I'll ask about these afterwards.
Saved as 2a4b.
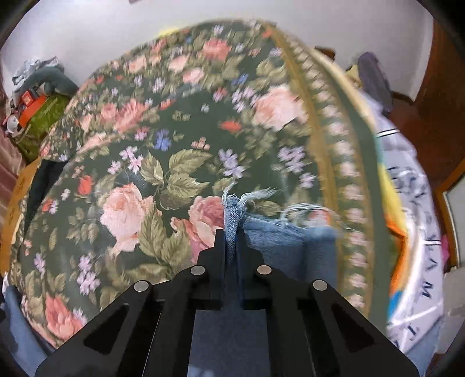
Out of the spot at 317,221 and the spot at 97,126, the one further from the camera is the spot at 97,126.
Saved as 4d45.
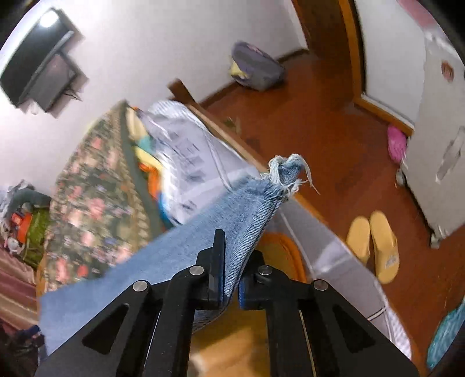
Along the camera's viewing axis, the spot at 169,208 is 28.0 cm out.
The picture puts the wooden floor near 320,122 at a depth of 89.2 cm.
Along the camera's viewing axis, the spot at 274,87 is 122.6 cm out.
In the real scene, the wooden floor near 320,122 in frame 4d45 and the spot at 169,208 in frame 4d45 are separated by 98.4 cm, point to point.
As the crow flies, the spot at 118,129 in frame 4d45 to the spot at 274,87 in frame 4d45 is 124.2 cm.
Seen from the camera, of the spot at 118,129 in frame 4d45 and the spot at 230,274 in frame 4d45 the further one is the spot at 118,129 in frame 4d45.
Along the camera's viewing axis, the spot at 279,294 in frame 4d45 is 6.1 cm out.
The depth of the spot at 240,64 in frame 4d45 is 115.0 cm.
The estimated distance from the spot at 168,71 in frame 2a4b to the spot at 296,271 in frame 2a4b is 34.1 cm.
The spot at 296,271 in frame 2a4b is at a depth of 11.9 cm.
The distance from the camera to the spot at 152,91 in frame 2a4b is 23.9 cm.
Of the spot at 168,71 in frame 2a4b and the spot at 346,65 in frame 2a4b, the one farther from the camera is the spot at 346,65 in frame 2a4b.
